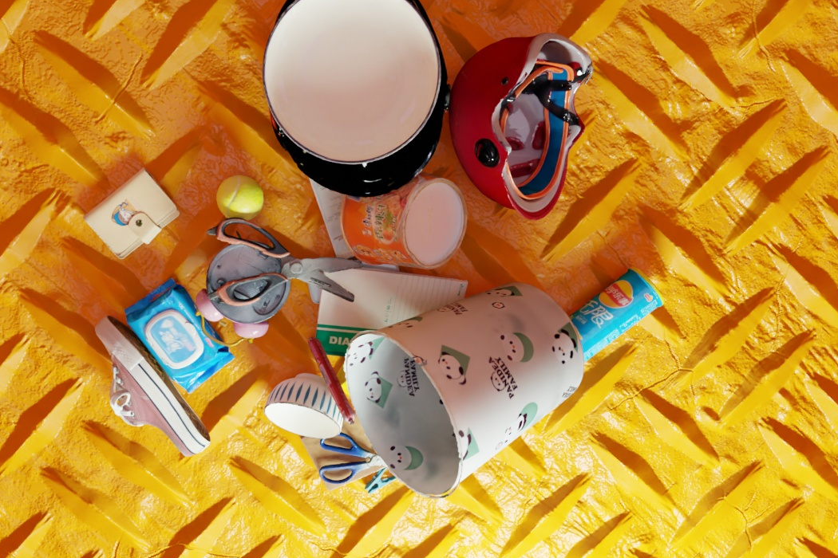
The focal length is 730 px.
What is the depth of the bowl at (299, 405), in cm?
107.8
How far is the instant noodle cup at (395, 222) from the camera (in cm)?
99.1
